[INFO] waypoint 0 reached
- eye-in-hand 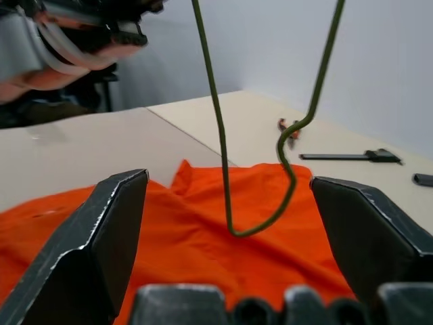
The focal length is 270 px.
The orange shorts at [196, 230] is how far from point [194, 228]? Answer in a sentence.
The distance from point [194, 228] to the orange shorts at [196, 230] is 0.003 m.

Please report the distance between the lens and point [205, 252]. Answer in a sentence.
The z-distance from the camera to point [205, 252] is 0.303 m.

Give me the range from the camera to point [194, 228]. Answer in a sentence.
The range from the camera to point [194, 228] is 0.333 m.

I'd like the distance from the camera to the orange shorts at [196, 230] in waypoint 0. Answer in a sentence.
From the lens, the orange shorts at [196, 230] in waypoint 0 is about 0.332 m away.

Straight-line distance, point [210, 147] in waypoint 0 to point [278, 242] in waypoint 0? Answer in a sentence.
From point [210, 147] in waypoint 0 to point [278, 242] in waypoint 0 it is 0.297 m.

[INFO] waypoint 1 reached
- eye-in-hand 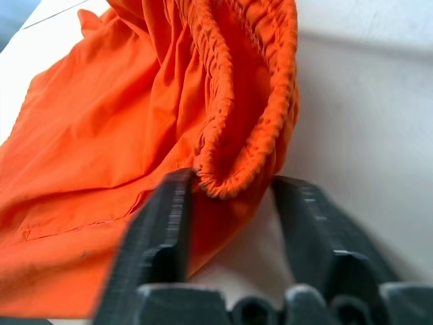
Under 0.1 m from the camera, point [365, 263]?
yes

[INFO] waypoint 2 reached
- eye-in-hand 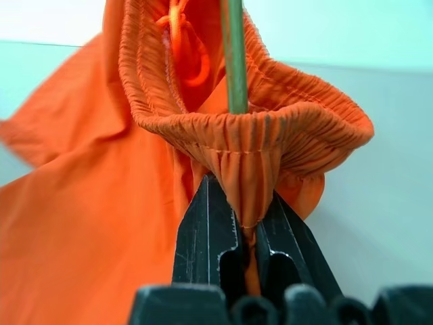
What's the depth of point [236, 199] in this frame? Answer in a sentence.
Point [236, 199] sits 0.065 m from the camera.

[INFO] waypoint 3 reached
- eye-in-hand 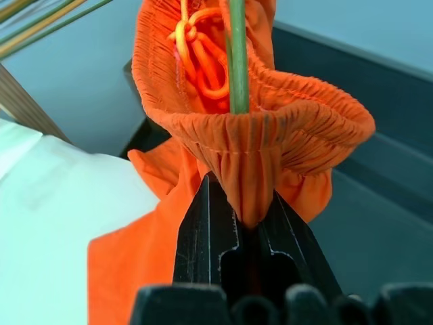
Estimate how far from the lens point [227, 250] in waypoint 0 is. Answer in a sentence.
Seen from the camera, point [227, 250] in waypoint 0 lies at a depth of 0.307 m.

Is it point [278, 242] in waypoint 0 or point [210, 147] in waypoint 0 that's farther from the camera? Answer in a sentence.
From the camera's viewpoint, the farther of point [278, 242] in waypoint 0 and point [210, 147] in waypoint 0 is point [210, 147] in waypoint 0.

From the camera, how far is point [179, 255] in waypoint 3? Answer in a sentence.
The range from the camera to point [179, 255] in waypoint 3 is 0.062 m.

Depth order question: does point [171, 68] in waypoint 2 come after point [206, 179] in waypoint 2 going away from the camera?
yes

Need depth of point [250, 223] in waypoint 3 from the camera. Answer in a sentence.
Point [250, 223] in waypoint 3 sits 0.066 m from the camera.

